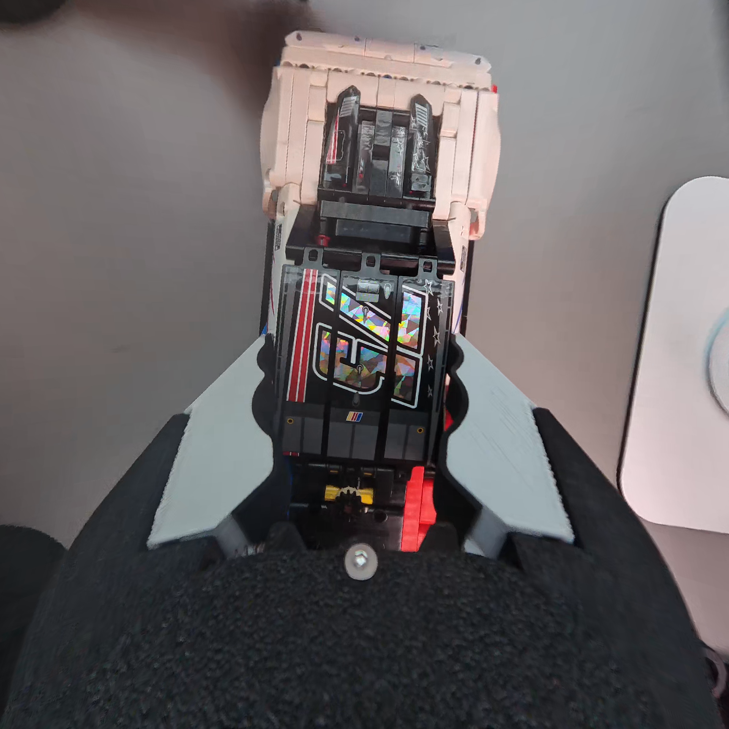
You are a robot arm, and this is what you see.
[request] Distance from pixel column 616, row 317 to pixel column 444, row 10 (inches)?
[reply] 8.8 inches
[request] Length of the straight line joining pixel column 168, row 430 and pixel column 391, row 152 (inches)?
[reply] 5.8 inches
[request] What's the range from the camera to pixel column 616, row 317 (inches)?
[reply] 7.9 inches
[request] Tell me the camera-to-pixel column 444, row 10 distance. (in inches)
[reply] 7.5 inches
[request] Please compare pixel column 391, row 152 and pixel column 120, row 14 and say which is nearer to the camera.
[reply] Pixel column 391, row 152
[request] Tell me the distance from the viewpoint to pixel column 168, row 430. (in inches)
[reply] 3.2 inches
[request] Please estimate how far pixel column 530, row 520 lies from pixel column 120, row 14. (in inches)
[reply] 12.9 inches
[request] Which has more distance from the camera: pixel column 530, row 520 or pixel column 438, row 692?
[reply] Pixel column 530, row 520
